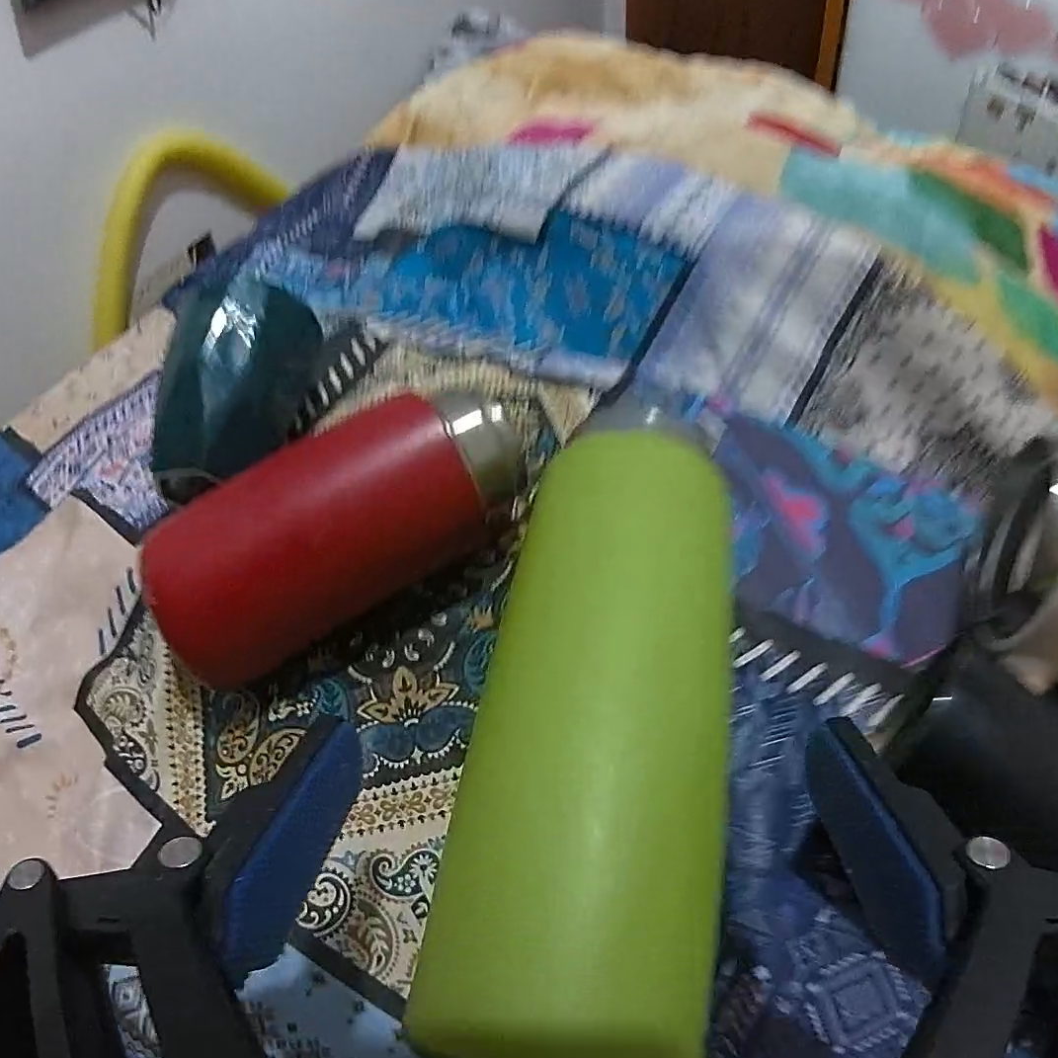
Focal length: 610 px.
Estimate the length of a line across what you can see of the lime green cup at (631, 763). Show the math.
Actual size ≈ 5.5 cm
Edges: (474, 726), (726, 786)
Size in the image = √((726 − 474)² + (786 − 726)²) = 259 px
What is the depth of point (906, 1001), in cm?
12.7
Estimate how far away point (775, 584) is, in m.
0.210
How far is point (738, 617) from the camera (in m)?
0.202
